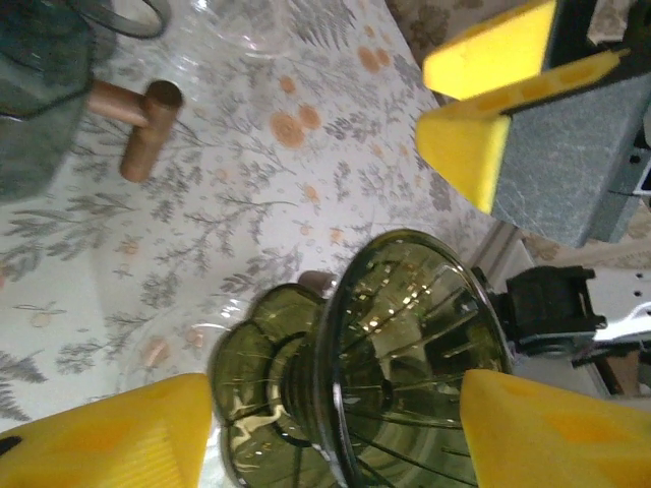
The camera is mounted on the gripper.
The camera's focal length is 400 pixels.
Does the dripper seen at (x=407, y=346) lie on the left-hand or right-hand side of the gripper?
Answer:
right
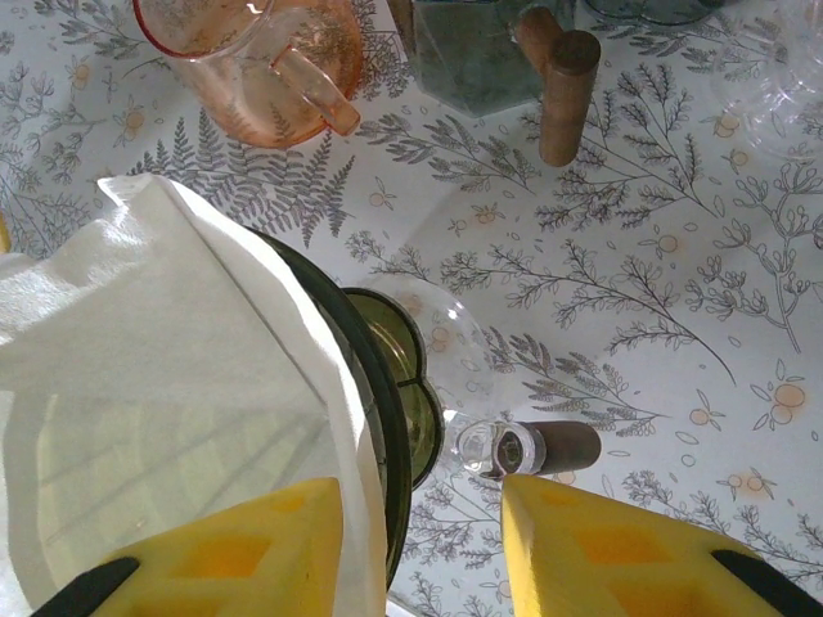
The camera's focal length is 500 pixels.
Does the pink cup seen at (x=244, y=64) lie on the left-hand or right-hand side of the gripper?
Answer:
left
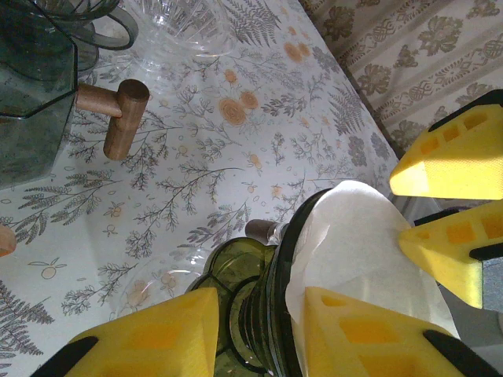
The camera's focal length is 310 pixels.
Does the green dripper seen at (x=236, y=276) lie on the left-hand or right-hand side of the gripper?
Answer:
left
